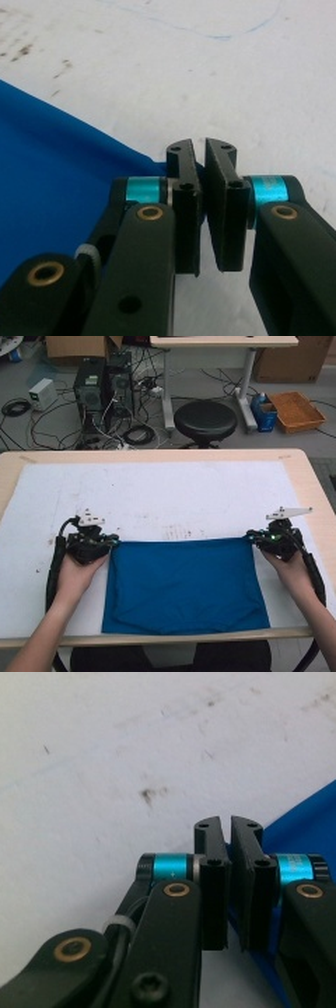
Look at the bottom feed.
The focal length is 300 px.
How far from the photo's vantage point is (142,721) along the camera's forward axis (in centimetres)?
17.1

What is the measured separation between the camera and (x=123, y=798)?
14.6 centimetres

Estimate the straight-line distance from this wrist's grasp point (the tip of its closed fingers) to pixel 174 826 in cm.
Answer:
3.5

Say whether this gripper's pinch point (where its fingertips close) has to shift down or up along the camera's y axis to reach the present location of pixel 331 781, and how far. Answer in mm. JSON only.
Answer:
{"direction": "up", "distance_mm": 32}

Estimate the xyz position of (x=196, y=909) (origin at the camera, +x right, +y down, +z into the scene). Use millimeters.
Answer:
(7, 15, 67)

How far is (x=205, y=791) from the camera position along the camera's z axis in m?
0.15

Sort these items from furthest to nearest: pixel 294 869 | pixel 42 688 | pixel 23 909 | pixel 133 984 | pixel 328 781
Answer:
pixel 42 688 > pixel 328 781 > pixel 23 909 > pixel 294 869 > pixel 133 984

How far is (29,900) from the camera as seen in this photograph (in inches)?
4.83

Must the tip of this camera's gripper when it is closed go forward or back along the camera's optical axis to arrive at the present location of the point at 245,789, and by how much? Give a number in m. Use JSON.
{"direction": "forward", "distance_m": 0.039}

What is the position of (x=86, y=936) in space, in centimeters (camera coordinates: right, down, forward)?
(-1.6, 1.9, 6.3)

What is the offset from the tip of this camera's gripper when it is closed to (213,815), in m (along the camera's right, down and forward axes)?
(0.000, -0.013, 0.032)

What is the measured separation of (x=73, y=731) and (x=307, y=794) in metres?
0.13

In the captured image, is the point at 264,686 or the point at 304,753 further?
the point at 264,686

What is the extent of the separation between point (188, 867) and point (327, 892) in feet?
0.12

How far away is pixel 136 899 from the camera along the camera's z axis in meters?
0.08

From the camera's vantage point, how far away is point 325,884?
7.3 centimetres

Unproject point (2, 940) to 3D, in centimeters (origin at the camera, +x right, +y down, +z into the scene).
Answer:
(-5.9, 3.6, 11.6)

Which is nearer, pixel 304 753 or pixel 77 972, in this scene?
pixel 77 972

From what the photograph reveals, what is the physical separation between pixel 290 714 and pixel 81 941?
174 millimetres

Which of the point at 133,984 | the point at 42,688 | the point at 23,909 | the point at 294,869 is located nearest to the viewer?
the point at 133,984

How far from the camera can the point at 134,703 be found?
0.18 m

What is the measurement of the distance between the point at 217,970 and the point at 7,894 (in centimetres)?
8.6

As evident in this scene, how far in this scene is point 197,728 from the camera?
0.17 meters

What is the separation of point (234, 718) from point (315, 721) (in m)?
0.05

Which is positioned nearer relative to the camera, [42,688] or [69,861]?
[69,861]

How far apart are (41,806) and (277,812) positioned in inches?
4.30

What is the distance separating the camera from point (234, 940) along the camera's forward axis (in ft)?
0.34
